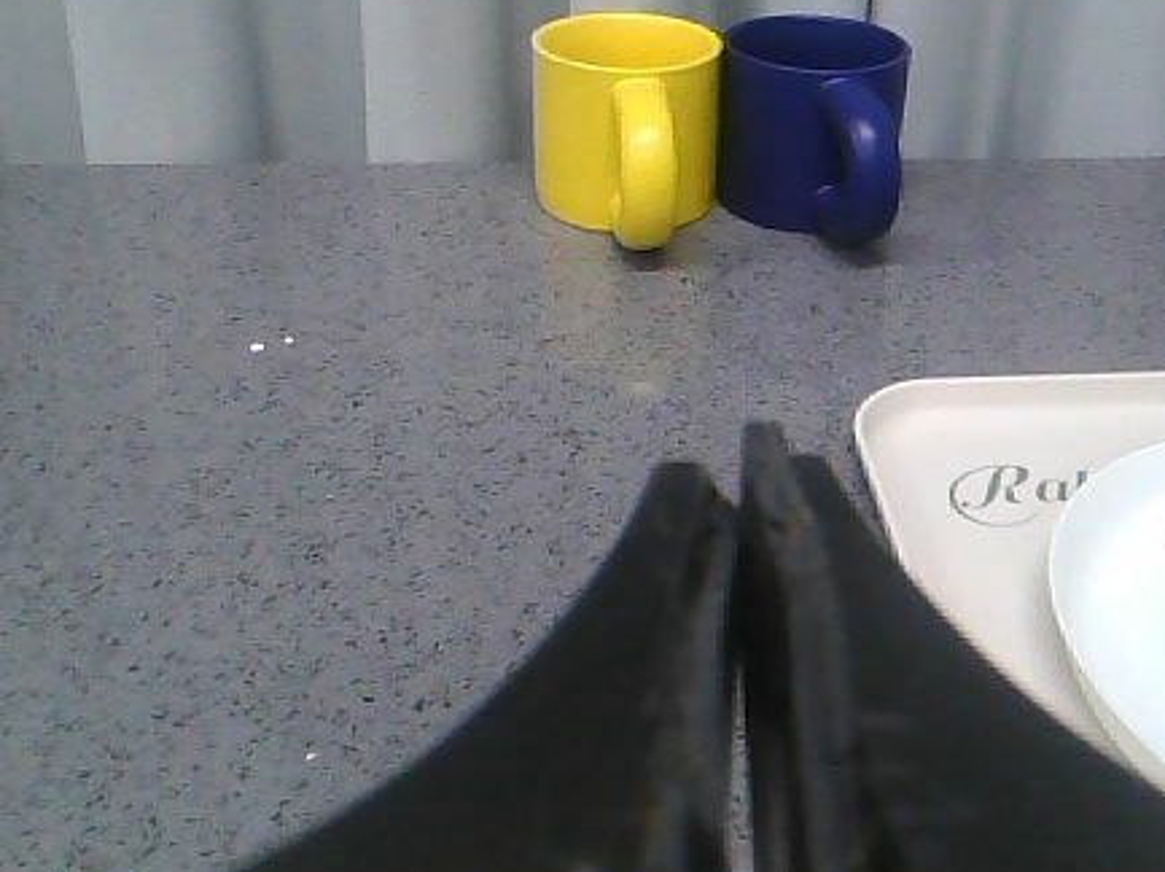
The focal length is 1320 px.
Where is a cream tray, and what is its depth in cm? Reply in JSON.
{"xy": [908, 429], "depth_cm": 47.1}
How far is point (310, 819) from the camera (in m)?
0.315
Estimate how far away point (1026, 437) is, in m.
0.470
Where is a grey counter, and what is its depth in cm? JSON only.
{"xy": [224, 391], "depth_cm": 48.1}
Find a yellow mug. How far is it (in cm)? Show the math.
Location: (628, 127)
Endpoints: (536, 130), (714, 130)
Size in the image = 714 - 536 = 178 px
Actual size ≈ 8.2 cm
Depth = focal length * actual size / size in the image = 1320 * 8.2 / 178 = 60.8 cm
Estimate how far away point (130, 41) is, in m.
0.641
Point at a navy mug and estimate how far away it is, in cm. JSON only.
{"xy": [813, 119], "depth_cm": 58.7}
